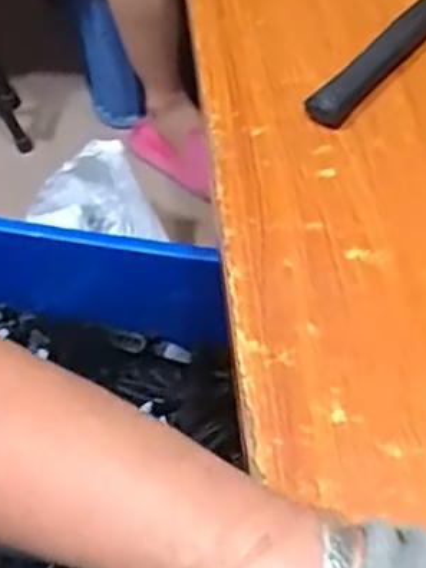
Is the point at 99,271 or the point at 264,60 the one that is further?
the point at 99,271

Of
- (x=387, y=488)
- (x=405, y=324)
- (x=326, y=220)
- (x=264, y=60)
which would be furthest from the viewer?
(x=264, y=60)

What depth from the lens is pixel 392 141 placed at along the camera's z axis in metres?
0.477

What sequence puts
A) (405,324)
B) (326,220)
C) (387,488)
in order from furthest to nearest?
(326,220) > (405,324) > (387,488)

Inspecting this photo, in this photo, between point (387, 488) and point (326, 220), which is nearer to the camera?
point (387, 488)

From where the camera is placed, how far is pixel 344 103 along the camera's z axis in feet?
1.600

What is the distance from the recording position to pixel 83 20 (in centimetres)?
117.3

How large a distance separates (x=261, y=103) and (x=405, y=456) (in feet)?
0.762

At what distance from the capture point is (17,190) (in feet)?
4.392

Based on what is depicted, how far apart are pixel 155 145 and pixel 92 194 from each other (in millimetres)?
266

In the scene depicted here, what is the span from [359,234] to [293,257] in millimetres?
38

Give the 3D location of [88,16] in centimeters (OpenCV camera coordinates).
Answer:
(-17.7, -37.9, 116.3)

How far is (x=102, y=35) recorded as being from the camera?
3.907ft

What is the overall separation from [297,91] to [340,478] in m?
0.245

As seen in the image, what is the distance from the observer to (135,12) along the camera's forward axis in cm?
113.2

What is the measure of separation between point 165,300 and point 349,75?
427mm

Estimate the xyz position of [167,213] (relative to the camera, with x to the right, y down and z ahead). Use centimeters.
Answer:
(-6.5, -10.1, 117.4)

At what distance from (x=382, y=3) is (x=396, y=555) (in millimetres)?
384

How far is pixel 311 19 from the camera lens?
0.543m

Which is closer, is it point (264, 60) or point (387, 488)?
point (387, 488)

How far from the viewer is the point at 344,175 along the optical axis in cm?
46.5

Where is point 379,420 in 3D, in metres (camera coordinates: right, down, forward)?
(0.075, 0.061, 0.382)

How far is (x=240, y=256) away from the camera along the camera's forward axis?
43.7 cm
